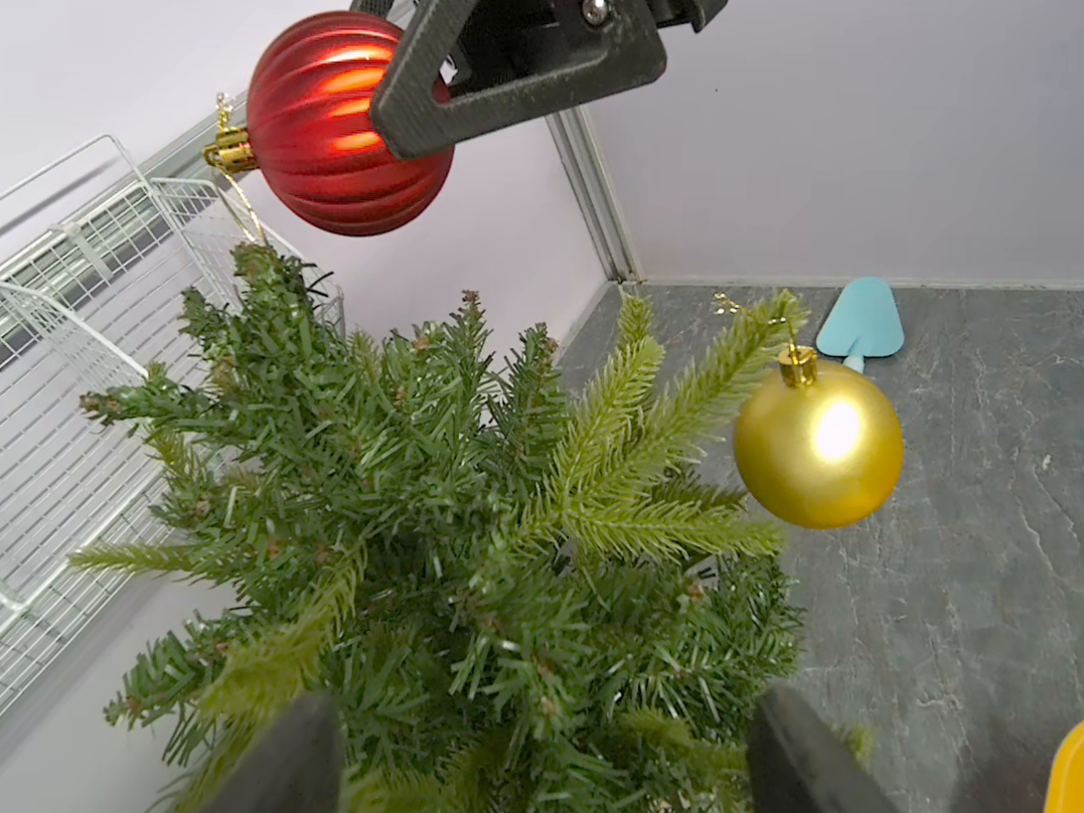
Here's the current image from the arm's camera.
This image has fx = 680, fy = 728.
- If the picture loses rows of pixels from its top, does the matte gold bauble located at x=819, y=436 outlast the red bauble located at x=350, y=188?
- yes
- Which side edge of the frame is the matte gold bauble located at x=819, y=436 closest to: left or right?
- right
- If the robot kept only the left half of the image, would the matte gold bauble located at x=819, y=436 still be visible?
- no
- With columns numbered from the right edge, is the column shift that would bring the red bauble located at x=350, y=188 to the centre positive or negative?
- negative
